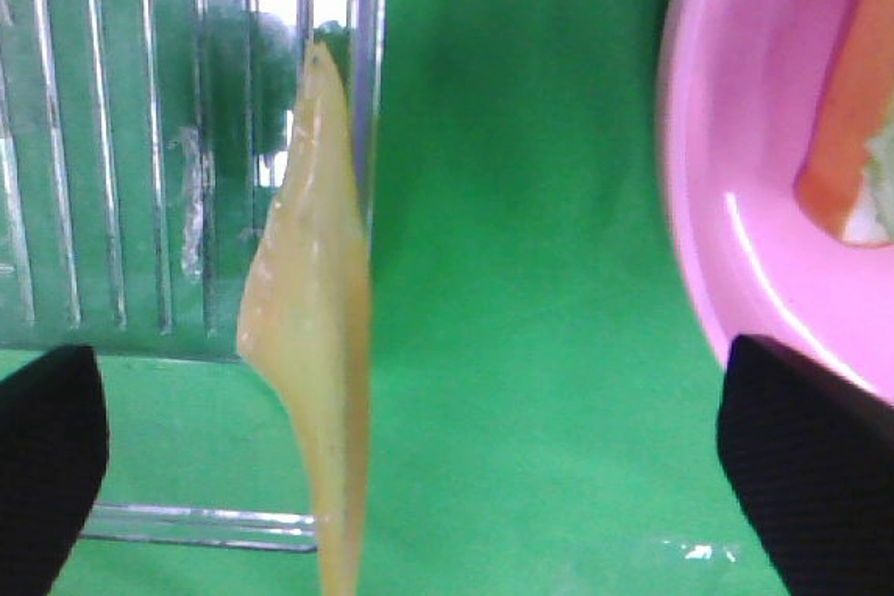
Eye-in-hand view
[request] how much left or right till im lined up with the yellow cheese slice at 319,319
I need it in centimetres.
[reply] left 1.8 centimetres
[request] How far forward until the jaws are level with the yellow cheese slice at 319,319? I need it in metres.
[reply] about 0.032 metres
